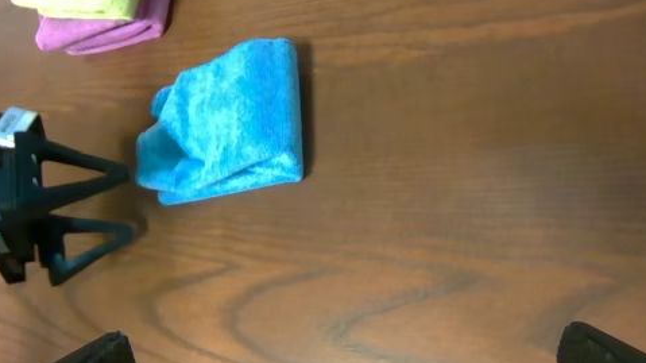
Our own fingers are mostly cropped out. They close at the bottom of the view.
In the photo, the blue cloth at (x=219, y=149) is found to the left of the gripper.
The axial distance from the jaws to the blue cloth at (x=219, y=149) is 28cm.
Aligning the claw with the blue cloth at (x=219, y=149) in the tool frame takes 10cm to the left and 4cm down.
